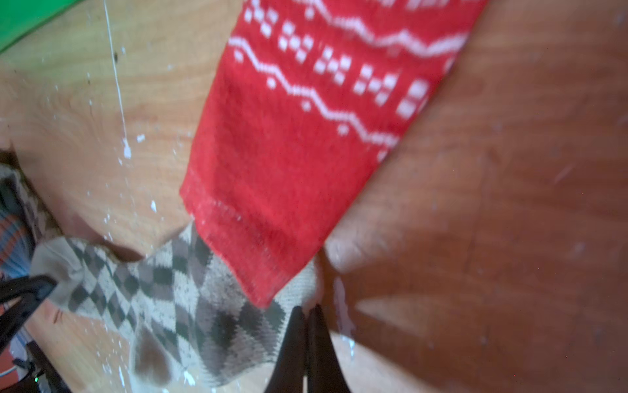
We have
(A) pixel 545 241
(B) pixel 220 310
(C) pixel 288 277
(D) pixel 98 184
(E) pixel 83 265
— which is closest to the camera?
(A) pixel 545 241

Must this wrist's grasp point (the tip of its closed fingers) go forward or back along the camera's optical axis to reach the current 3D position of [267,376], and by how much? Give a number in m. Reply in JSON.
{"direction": "forward", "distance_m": 0.028}

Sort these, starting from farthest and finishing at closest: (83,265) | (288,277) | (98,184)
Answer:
1. (83,265)
2. (98,184)
3. (288,277)

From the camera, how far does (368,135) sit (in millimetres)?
73

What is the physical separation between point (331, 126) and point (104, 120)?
194 millimetres

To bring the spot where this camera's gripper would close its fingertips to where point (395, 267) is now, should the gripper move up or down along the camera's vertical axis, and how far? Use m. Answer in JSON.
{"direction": "up", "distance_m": 0.024}

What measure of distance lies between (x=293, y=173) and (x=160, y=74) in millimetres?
112

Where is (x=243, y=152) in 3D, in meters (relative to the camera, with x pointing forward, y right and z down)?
(0.091, -0.027, -0.015)

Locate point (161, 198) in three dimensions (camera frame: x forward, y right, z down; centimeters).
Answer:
(14.9, -9.9, 0.4)

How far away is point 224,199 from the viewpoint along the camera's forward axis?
96mm

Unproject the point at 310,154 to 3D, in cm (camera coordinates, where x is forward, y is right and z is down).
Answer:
(8.1, 0.1, -1.3)

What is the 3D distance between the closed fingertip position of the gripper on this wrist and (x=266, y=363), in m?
0.04

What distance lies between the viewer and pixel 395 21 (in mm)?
66

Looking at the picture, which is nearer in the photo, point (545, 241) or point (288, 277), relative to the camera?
point (545, 241)

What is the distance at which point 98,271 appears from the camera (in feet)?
0.67

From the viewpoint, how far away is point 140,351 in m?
0.18

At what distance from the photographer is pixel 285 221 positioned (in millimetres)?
89

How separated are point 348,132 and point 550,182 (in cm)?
5.7

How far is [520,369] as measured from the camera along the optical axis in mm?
69

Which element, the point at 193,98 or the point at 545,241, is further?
the point at 193,98

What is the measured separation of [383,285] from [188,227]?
113mm

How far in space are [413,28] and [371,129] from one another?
29mm

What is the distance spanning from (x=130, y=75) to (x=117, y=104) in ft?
0.09

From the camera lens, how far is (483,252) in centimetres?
7.0

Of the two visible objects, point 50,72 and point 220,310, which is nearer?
point 220,310

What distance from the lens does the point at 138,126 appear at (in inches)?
5.92

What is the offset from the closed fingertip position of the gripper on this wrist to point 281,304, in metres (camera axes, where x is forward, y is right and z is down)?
(0.005, -0.013, -0.003)
